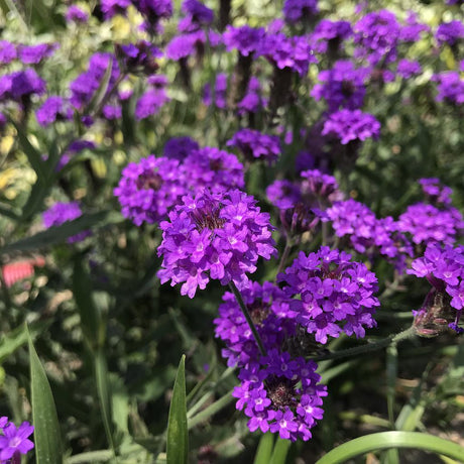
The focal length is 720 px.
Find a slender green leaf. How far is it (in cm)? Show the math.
Location: (104, 394)
Endpoints: (99, 349), (113, 453)
Span in the image = √((113 − 99)² + (453 − 349)²) = 105 px
Actual span ≈ 5.7 cm
Depth = focal length × actual span ÷ span in the image = 720 × 5.7 ÷ 105 = 39.1 cm
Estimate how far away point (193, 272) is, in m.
0.300
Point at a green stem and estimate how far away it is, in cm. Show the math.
Location: (368, 346)
Endpoints: (314, 360), (415, 333)
Span in the image = √((415 − 314)² + (360 − 333)²) = 105 px
Actual span ≈ 4.8 cm
Depth = focal length × actual span ÷ span in the image = 720 × 4.8 ÷ 105 = 32.9 cm
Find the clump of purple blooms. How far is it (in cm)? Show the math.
Location: (214, 240)
Endpoints: (158, 271), (268, 215)
Span in the image = √((268 − 158)² + (271 − 215)²) = 123 px
Actual span ≈ 5.1 cm
Depth = focal length × actual span ÷ span in the image = 720 × 5.1 ÷ 123 = 29.9 cm
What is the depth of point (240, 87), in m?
0.512
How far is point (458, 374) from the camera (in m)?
0.444
